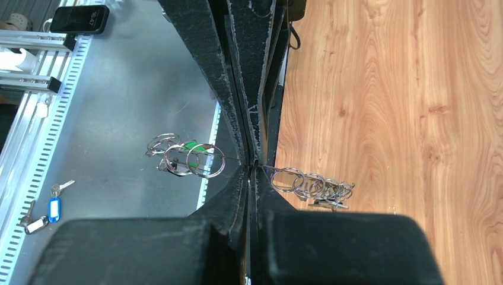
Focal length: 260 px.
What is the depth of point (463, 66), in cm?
47.4
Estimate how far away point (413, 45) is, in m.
0.498
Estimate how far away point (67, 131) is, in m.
0.548
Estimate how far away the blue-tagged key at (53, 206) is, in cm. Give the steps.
True size ≈ 7.2 cm
Endpoints: (48, 220), (63, 184)
Size in pixels = sqrt((63 - 48)^2 + (220 - 184)^2) = 39 px
Distance = focal length * true size / size in pixels = 260 * 7.2 / 39 = 48.0 cm
